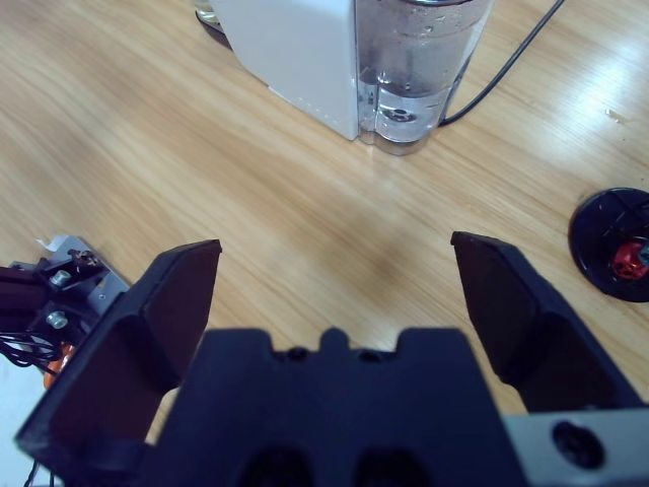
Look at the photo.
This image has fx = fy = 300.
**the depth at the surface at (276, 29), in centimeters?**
Approx. 25.1 cm

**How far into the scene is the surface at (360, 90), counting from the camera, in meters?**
Approx. 0.258 m

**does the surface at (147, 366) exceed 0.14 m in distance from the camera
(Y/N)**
N

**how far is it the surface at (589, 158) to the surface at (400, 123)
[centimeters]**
Approx. 20.6 cm

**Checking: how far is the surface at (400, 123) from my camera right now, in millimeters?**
Approx. 273 mm

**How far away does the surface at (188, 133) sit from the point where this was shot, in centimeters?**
Approx. 35.5 cm

